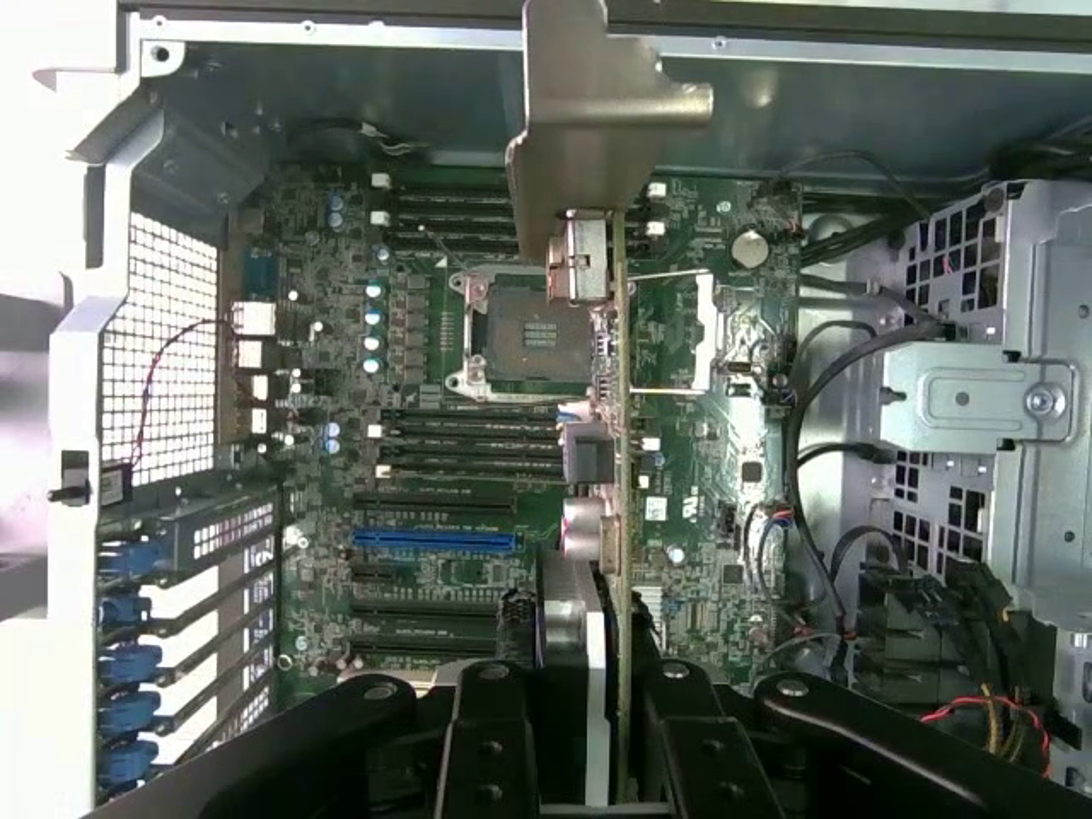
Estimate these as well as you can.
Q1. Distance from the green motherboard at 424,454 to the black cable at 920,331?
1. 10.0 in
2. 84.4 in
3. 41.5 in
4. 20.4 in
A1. 1

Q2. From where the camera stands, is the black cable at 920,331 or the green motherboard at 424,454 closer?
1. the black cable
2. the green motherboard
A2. 1

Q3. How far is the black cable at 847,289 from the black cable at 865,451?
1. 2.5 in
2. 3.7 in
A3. 2

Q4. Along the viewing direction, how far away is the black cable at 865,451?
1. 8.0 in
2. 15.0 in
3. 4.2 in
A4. 2

